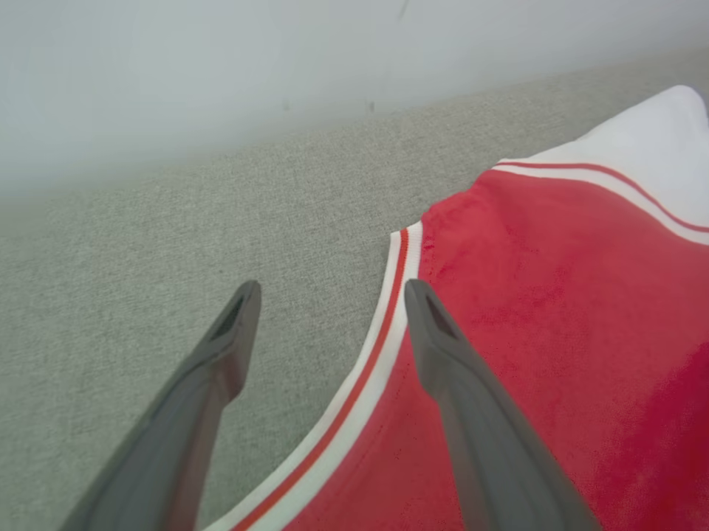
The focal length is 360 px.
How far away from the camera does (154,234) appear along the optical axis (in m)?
0.166

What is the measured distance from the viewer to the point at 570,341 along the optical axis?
142 mm

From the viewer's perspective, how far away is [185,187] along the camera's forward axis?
184 mm

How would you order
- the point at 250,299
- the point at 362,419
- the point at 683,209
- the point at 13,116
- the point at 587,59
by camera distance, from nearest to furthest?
the point at 250,299 < the point at 362,419 < the point at 683,209 < the point at 13,116 < the point at 587,59

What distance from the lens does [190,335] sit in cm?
13.8

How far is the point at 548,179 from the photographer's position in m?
0.182

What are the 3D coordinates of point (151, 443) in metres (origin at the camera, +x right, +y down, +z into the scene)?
(-0.036, 0.032, 0.059)

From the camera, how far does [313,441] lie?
11.9 cm

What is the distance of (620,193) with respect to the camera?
0.582 ft

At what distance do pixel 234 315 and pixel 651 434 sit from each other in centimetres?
14.6

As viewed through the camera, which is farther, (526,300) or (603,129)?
(603,129)

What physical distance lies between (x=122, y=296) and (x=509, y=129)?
0.216m

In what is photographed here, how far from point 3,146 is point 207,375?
0.388 meters

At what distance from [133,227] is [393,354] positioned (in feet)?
0.453

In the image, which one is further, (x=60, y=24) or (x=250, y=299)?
(x=60, y=24)

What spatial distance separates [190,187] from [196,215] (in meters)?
0.022

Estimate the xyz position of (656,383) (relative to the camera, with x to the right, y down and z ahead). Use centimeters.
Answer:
(11.0, 4.3, 13.2)

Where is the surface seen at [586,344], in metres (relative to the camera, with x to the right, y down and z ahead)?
(0.089, 0.031, 0.141)

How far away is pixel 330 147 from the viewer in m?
0.200

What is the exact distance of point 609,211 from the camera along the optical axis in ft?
0.565

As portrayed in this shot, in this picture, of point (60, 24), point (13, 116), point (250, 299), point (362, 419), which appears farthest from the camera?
point (13, 116)

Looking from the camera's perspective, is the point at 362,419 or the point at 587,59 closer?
the point at 362,419

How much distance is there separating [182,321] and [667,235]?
0.713ft
